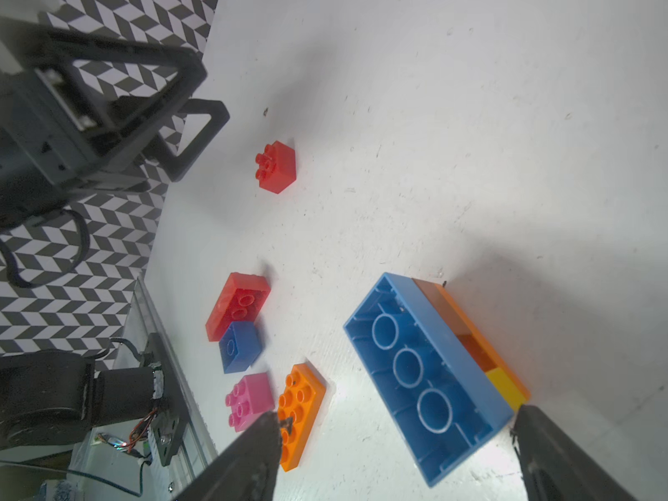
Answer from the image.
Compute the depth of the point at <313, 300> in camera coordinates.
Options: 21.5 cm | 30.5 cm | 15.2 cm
21.5 cm
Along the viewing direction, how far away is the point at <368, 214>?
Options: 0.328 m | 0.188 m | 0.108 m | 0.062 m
0.188 m
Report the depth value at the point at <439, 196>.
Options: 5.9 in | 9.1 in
5.9 in
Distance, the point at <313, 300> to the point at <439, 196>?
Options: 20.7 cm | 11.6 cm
11.6 cm
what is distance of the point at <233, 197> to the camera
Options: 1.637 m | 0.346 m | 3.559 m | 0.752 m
0.346 m
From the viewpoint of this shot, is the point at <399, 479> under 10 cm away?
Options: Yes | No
No
